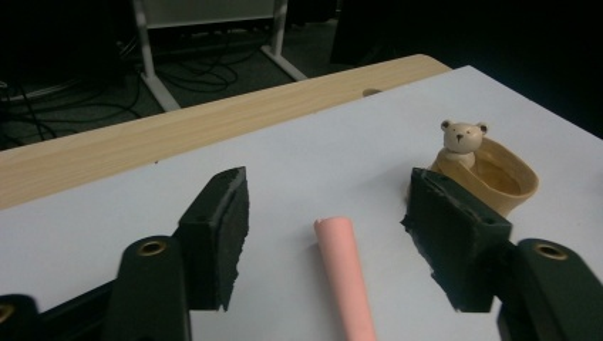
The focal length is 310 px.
Q: The bear cup at pixel column 484, row 166 is how far from the camera? I need it in inches.
A: It's roughly 11.5 inches from the lens.
Q: Estimate the camera's range to the surface at column 536, row 222. I need it in inches.
A: 13.1 inches.
Q: Ranking the surface at column 482, row 263 and the surface at column 252, row 23 by distance from the camera, which comes out farther?
A: The surface at column 252, row 23 is farther.
Q: At what distance from the camera does the surface at column 555, row 128 appear? I need it in inches.
A: About 19.3 inches from the camera.
Q: Which one's further back, the surface at column 253, row 105 or the surface at column 282, row 246?
A: The surface at column 253, row 105, I'd say.
Q: From where this photo was taken, how far away is the surface at column 165, row 70? I need it in inches.
A: It's 63.0 inches away.
Q: Not the pixel distance, the real one: how far is the surface at column 482, row 263 from the bear cup at pixel column 484, row 166? I need it in inches.
A: Close to 10.2 inches.
